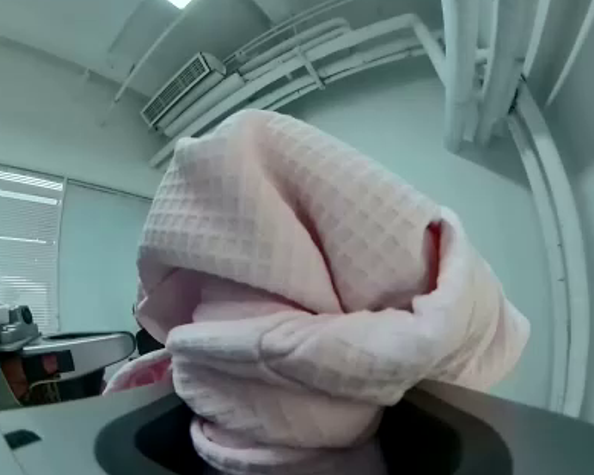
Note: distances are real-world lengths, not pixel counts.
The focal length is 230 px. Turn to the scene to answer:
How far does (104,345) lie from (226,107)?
202.9 cm

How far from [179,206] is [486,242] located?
1.626 m

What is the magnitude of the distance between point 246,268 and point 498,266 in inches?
63.97

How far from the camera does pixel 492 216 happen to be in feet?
3.859

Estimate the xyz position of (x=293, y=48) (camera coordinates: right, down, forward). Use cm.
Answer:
(-2.2, -141.2, 147.3)

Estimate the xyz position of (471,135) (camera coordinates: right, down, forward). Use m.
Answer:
(1.120, -0.682, 1.237)

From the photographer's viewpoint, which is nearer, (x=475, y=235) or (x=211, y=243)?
(x=211, y=243)

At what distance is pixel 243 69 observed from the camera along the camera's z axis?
1654mm

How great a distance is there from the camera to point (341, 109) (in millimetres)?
1789

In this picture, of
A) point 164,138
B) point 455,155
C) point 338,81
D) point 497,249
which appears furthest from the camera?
point 164,138

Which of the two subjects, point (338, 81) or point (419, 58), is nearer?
point (419, 58)

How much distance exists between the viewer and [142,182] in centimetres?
216.2

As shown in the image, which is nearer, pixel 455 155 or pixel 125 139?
pixel 455 155

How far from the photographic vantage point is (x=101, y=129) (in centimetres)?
175.5

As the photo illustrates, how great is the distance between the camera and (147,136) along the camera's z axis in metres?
2.264

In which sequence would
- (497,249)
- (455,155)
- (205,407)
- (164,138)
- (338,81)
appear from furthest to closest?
(164,138), (338,81), (455,155), (497,249), (205,407)

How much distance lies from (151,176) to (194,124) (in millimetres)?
849

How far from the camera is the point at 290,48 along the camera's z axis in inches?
58.78

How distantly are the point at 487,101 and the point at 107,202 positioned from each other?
113.67 inches

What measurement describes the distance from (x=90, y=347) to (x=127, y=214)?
236.9 centimetres

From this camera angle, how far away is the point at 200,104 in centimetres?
176.0

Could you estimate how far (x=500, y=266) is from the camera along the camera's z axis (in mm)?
1117

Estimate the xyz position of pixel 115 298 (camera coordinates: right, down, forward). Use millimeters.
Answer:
(-1627, 520, 1704)
